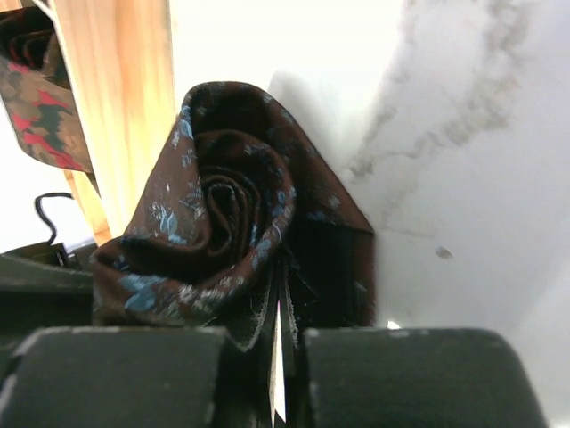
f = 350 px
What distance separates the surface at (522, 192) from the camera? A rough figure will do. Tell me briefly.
Roughly 3 inches.
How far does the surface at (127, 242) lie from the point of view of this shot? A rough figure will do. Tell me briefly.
About 3 inches.
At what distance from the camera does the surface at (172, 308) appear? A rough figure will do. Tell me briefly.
Maybe 3 inches.
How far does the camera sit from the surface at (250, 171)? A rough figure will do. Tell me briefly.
I'd estimate 5 inches.
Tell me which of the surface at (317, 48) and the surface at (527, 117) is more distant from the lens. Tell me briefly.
The surface at (317, 48).
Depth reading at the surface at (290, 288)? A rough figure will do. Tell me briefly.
Maybe 4 inches.
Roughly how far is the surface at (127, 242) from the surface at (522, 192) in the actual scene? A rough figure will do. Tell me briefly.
Close to 4 inches.
